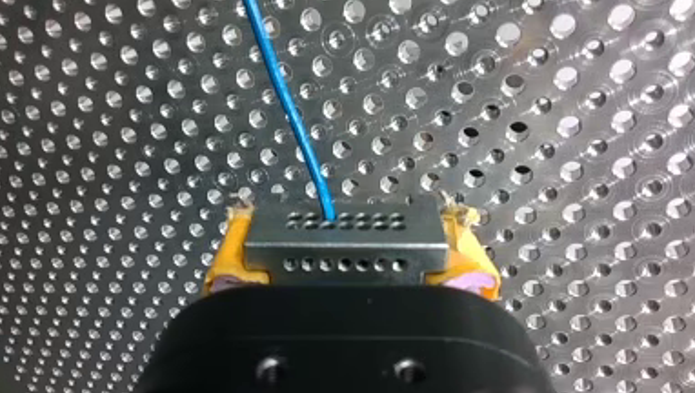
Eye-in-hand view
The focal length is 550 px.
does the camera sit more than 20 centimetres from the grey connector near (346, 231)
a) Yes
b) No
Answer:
b
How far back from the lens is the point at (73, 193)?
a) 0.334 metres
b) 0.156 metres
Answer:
a
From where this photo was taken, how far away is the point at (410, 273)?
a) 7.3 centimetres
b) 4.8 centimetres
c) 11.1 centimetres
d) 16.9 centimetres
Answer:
c
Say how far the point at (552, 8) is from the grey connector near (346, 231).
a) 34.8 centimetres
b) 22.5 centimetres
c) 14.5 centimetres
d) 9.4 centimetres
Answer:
c
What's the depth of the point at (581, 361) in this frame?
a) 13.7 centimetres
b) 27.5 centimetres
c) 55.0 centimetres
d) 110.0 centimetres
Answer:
b
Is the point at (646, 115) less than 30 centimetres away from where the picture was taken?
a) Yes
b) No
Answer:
a
